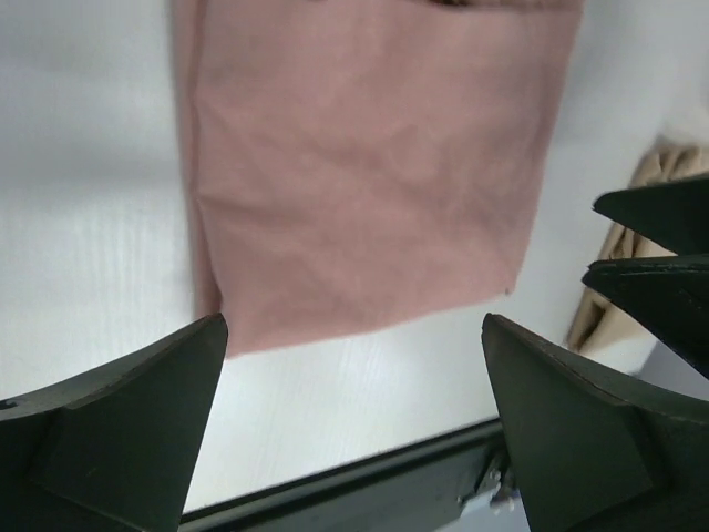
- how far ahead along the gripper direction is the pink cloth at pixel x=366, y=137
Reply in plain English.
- 0.121 meters ahead.
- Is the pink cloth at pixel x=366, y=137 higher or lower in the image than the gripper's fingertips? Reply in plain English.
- In the image, the pink cloth at pixel x=366, y=137 appears higher than the gripper's fingertips.
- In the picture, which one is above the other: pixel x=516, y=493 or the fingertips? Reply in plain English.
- The fingertips appear above pixel x=516, y=493 in the picture.
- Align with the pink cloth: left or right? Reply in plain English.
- Going by the photo, right.
